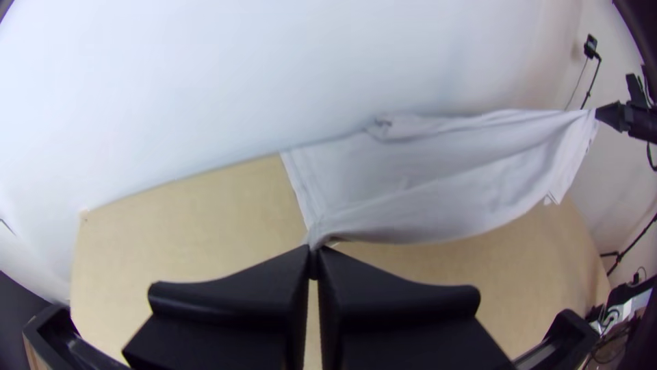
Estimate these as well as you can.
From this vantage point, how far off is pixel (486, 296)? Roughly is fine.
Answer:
Approx. 261 millimetres
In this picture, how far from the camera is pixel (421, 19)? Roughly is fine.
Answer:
Approx. 339 millimetres
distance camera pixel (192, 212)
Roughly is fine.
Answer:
Approx. 350 millimetres
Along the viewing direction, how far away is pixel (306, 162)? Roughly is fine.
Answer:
Approx. 426 millimetres
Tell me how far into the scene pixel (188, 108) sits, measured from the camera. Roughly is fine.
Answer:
Approx. 323 millimetres
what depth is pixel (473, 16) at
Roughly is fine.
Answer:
Approx. 349 millimetres
